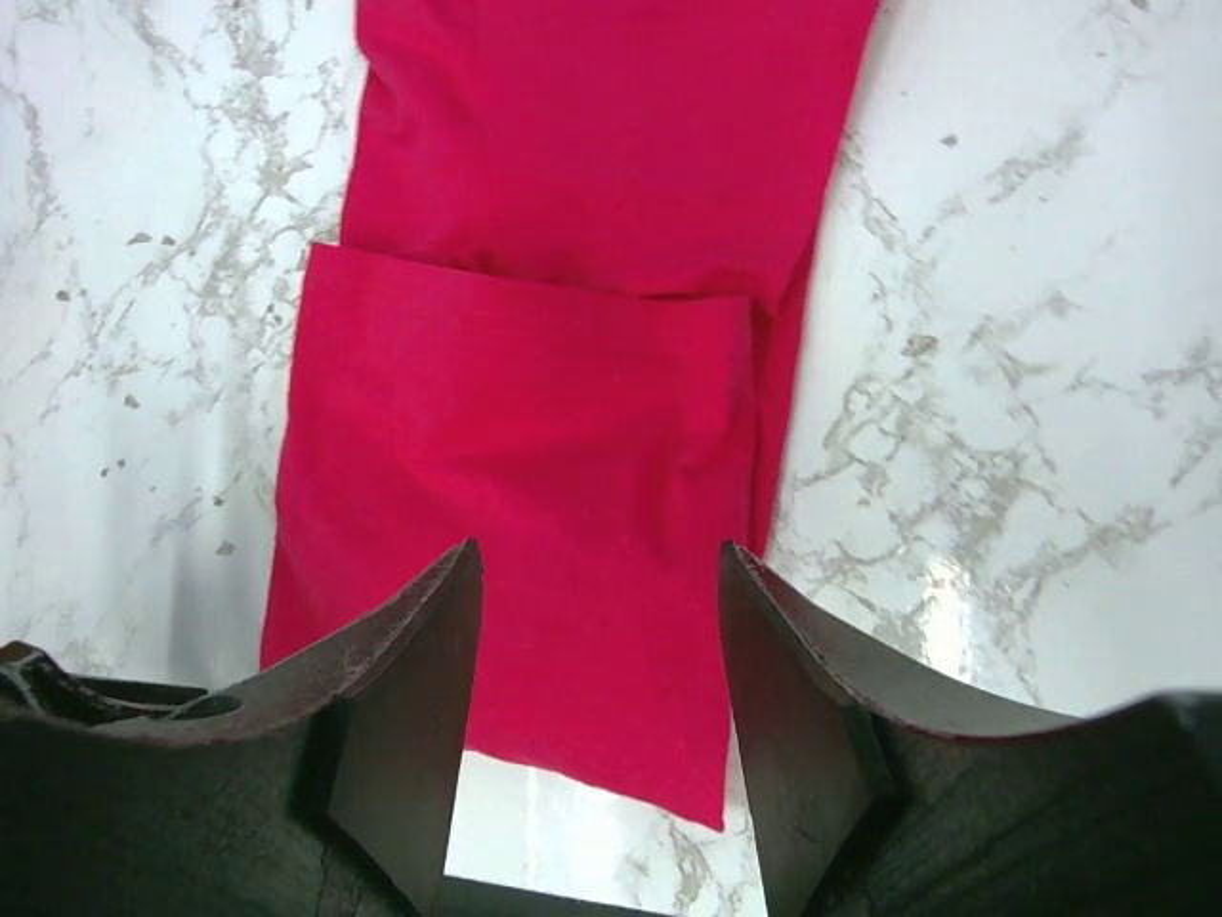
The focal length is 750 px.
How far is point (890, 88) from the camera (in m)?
0.298
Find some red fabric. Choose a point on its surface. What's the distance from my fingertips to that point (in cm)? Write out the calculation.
Where the fingertips would meet: pixel (597, 564), depth: about 14.9 cm
Red fabric: pixel (548, 333), depth: about 31.1 cm
Forward = object depth - fingertip depth = 31.1 - 14.9 = 16.2 cm
Right of the fingertips: about -2.2 cm
Down from the fingertips: about -7.3 cm
Straight-line distance = sqrt(forward^2 + right^2 + down^2) = sqrt(16.2^2 + (-2.2)^2 + (-7.3)^2) = 17.9 cm
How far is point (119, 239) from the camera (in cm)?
41.5
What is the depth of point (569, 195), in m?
0.306
